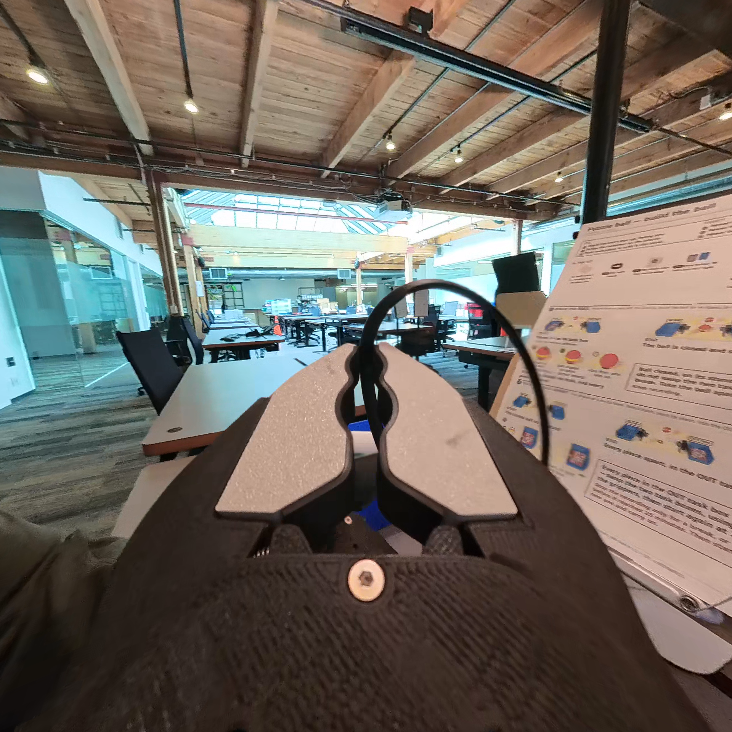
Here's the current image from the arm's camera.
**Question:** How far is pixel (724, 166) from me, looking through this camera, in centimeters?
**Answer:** 485.1cm.

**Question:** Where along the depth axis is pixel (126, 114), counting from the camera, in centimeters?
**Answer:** 333.9cm.

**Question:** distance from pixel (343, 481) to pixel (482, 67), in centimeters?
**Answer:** 381.9cm.

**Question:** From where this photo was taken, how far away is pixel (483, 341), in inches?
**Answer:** 98.1in.

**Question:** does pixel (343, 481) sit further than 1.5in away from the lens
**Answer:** Yes.

